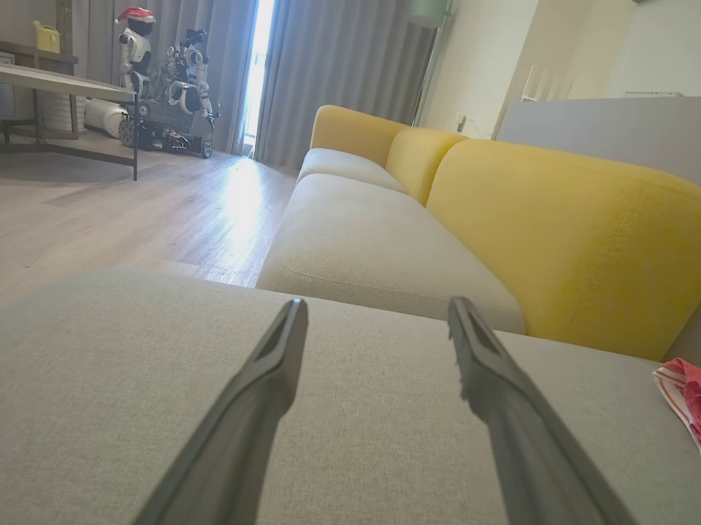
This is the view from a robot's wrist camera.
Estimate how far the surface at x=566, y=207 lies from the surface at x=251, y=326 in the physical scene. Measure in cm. 70.6 cm
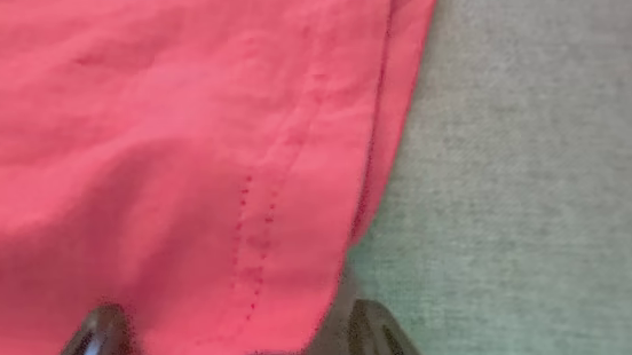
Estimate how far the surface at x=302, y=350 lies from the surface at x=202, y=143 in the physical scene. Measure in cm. 4.2 cm
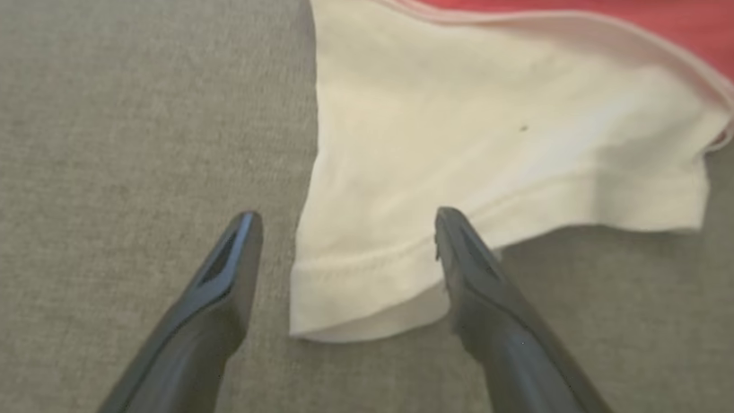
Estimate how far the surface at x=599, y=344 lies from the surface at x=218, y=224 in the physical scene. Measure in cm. 10.8 cm
